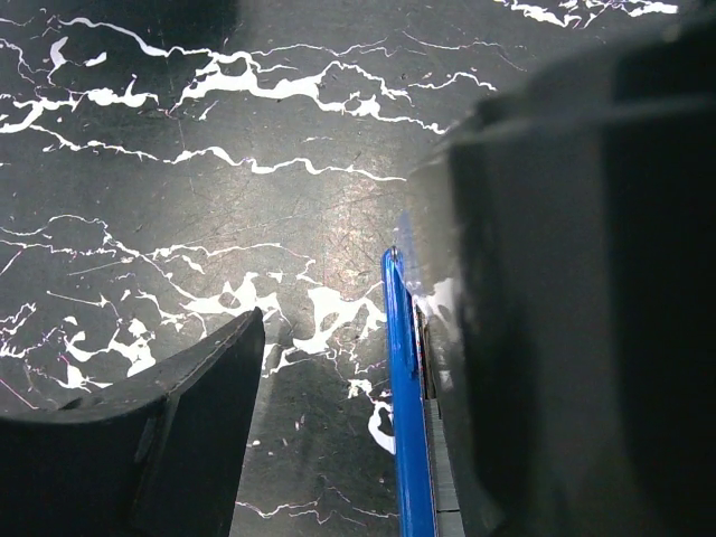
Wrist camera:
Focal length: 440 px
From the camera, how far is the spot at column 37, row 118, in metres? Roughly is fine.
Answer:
around 0.20 metres
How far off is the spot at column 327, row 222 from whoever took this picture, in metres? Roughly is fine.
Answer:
around 0.18 metres
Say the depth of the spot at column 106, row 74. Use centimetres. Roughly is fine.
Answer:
around 20 centimetres
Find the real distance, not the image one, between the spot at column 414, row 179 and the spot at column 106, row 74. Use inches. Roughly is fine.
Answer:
around 6 inches
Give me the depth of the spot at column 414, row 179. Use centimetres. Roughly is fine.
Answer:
around 18 centimetres
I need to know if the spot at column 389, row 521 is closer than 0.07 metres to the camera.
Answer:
nope
